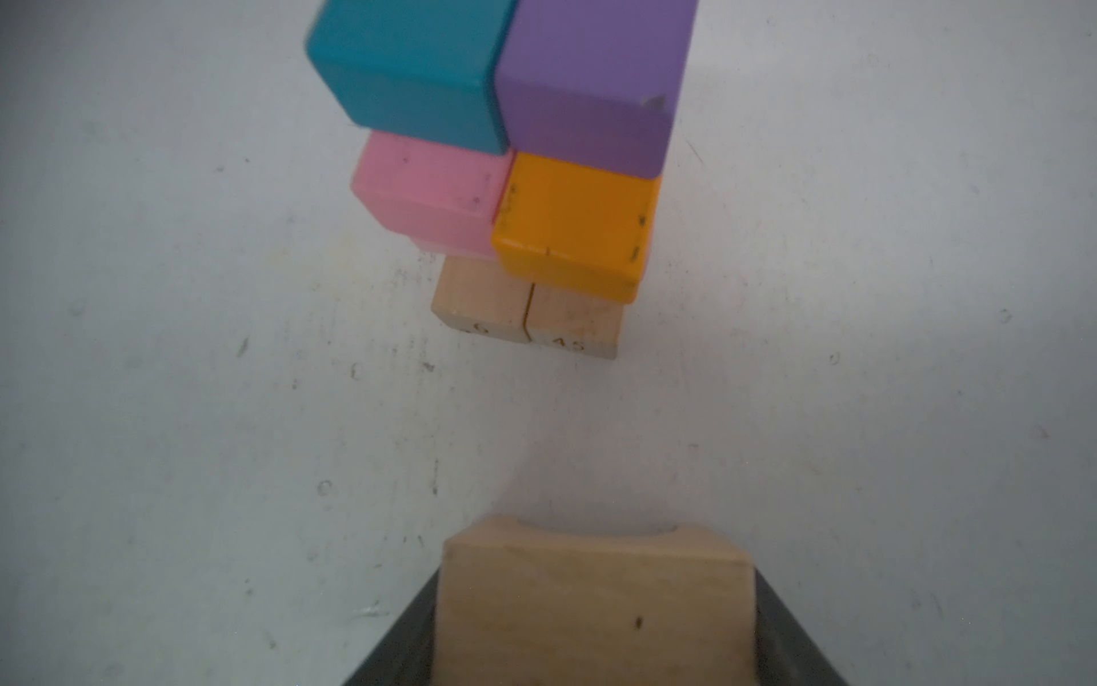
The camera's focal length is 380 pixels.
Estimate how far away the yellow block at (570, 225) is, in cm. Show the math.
Physical size ~ 3.0 cm
Opposite edges: (499, 211), (649, 241)
Size in pixels = sqrt((649 - 499)**2 + (241 - 211)**2) = 153 px
Depth = focal length * physical size / size in pixels = 380 * 3.0 / 153 = 7.5 cm
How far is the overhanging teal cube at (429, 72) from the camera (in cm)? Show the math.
Physical size ~ 3.2 cm
Opposite edges: (315, 66), (492, 76)
Size in pixels = sqrt((492 - 315)**2 + (76 - 66)**2) = 177 px
Depth = focal length * physical size / size in pixels = 380 * 3.2 / 177 = 6.9 cm
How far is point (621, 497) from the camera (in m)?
0.102
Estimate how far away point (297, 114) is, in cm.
13.1
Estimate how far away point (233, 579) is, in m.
0.098
